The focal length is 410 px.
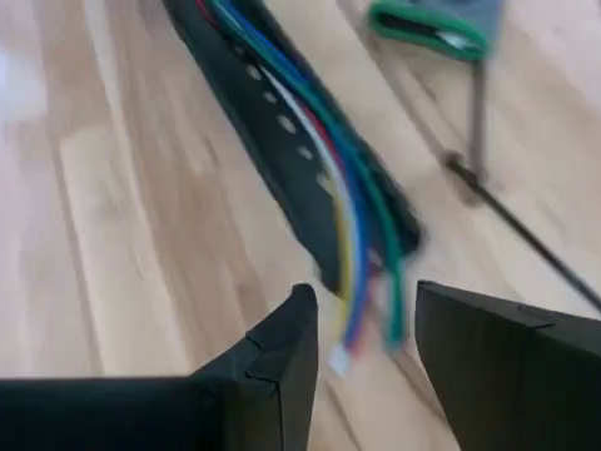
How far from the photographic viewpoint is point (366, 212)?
0.721ft

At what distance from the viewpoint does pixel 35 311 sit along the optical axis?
262mm

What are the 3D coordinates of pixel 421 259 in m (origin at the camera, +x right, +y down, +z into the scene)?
(0.064, 0.018, 0.210)

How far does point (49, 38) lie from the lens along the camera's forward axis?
35.0 centimetres

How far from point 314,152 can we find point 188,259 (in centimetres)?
9.9

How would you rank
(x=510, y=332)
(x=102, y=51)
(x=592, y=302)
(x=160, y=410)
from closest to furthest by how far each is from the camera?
1. (x=160, y=410)
2. (x=510, y=332)
3. (x=592, y=302)
4. (x=102, y=51)

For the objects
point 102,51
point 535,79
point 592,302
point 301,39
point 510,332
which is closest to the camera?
point 510,332

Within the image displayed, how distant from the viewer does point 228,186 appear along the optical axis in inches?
10.09

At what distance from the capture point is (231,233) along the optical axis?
0.245 meters

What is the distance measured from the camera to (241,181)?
0.255m

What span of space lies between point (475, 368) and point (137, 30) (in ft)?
1.146

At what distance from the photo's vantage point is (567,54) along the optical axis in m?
0.226

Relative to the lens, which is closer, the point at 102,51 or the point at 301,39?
the point at 301,39

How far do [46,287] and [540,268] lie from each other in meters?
0.290

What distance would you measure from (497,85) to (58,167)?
0.979ft

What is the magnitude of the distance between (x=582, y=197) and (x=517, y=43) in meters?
0.104

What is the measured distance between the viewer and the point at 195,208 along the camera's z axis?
0.257 m

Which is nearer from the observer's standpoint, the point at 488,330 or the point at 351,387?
the point at 488,330

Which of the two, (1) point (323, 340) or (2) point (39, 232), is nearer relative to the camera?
(1) point (323, 340)

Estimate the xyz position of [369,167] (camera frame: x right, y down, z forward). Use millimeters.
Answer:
(40, -33, 231)

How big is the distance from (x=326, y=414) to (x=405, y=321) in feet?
0.196

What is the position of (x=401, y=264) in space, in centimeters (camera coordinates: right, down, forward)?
(5.4, 2.1, 21.2)

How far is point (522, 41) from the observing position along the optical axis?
0.773 ft
